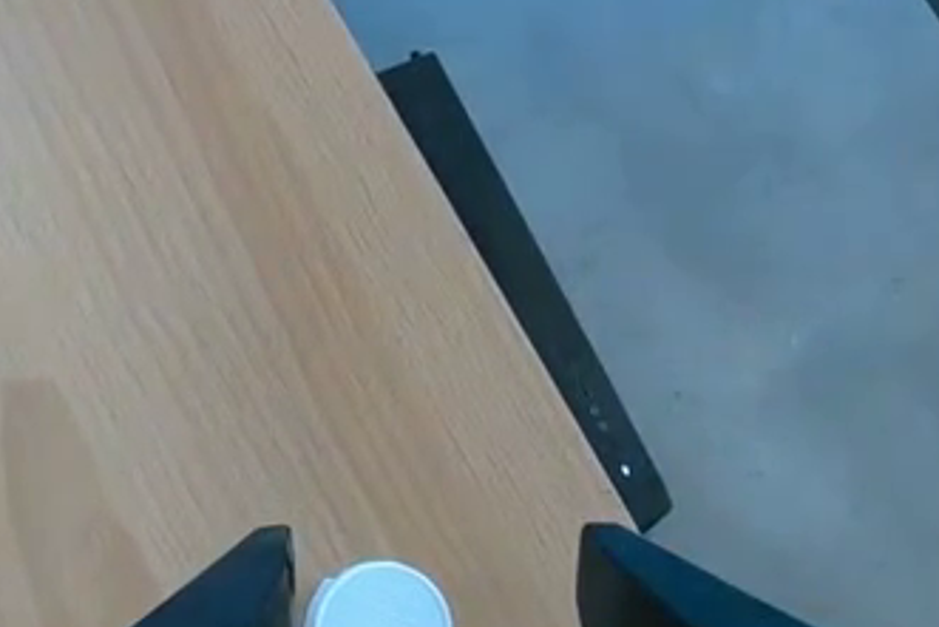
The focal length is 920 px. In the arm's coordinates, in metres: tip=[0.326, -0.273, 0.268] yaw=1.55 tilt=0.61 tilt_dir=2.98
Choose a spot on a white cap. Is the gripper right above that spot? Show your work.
White cap: pixel (381, 619)
Going straight down, the gripper lands at: (388, 586)
Error right in the image ≈ -0.001 m
Error up in the image ≈ -0.006 m
Image right, in the arm's axes = (cos(yaw), sin(yaw)) = (cos(1.55), sin(1.55)) = (0.021, 1.000)
Image up, in the arm's axes = (-sin(yaw), cos(yaw)) = (-1.000, 0.021)
Move = error right × image right + error up × image up = -0.001 × (0.021, 1.000) + (-0.006) × (-1.000, 0.021) = (0.006, -0.001) m
New position = tip + move = (0.326, -0.273) + (0.006, -0.001) = (0.332, -0.274) m
Distance to move = √(0.006² + (-0.001)²) = 0.006 m
Lined up (within 0.02 m)? 0.006 < 0.02, so yes
